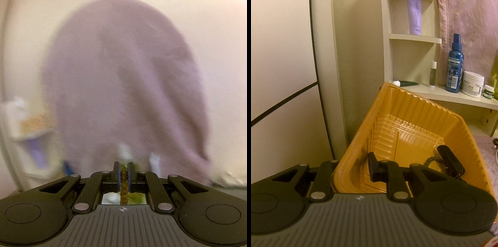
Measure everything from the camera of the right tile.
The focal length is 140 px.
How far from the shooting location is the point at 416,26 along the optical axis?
26.1cm

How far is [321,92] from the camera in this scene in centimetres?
42.6

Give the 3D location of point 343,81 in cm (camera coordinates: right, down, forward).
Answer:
(-10.3, -13.8, 45.1)

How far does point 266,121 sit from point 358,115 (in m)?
0.319

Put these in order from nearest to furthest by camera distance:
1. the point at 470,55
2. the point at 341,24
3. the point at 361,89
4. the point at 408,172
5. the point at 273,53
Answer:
the point at 408,172 → the point at 273,53 → the point at 470,55 → the point at 341,24 → the point at 361,89

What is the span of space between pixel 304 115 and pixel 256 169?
20.3 centimetres

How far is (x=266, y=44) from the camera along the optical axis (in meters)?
0.196

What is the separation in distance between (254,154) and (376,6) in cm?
48.9

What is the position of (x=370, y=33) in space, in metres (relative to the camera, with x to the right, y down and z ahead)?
(-0.006, -0.261, 0.355)

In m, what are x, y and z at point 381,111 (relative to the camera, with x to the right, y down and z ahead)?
(0.011, -0.020, 0.231)

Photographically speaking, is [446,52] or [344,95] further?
[344,95]

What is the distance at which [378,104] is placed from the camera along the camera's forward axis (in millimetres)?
203

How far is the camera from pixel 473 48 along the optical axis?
283mm

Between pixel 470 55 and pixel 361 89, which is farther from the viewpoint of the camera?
pixel 361 89

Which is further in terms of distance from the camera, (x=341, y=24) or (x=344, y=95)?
(x=344, y=95)

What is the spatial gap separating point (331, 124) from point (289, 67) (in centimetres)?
26.0

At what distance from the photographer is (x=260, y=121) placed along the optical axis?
231 mm

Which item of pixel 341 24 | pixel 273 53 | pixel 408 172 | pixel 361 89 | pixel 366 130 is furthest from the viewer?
pixel 361 89

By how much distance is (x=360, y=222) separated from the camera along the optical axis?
0.046 meters

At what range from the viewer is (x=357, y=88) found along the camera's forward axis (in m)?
0.458

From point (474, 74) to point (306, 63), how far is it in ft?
1.474

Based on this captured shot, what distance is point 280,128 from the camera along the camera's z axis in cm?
29.0

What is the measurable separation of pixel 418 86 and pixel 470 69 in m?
0.175
